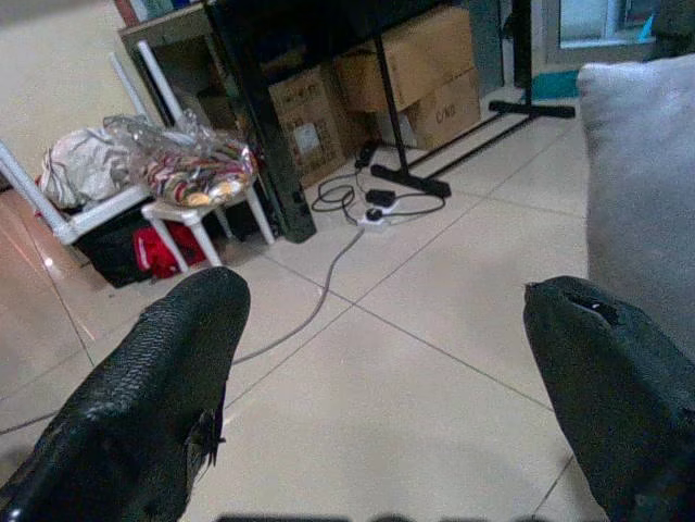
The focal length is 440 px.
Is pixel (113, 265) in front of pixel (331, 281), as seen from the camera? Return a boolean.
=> false
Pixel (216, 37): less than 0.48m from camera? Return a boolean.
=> false
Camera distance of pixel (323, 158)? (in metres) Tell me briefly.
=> About 1.615m from the camera.
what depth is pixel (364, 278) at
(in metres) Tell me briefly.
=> Roughly 1.115m from the viewpoint.
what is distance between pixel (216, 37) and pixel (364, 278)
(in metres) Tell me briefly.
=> 0.672m or so.
